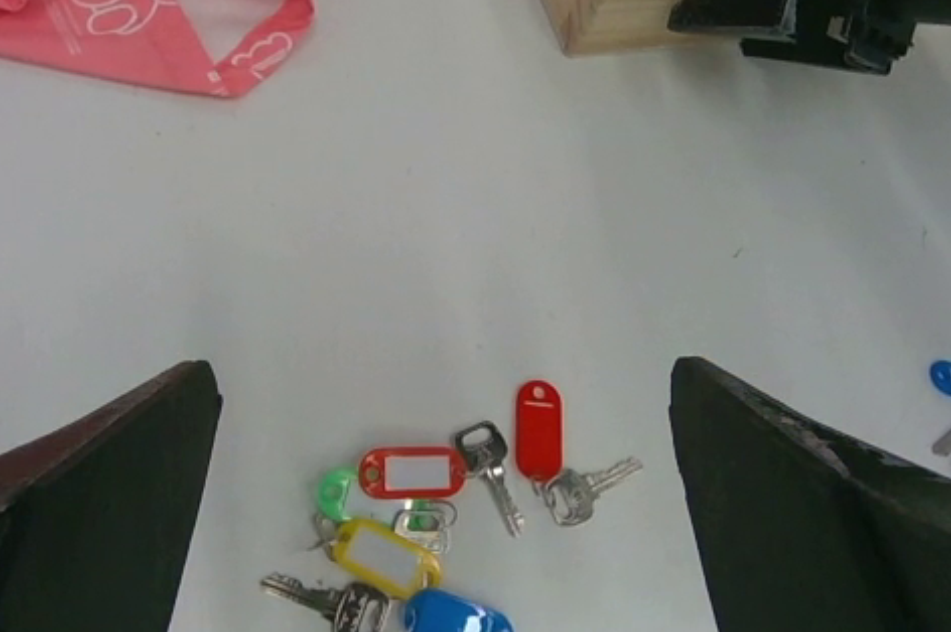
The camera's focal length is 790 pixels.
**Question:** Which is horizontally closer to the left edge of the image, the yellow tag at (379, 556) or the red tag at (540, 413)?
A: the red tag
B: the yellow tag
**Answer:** B

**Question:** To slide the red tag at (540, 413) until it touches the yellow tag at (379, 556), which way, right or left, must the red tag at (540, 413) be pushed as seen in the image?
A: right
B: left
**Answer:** B

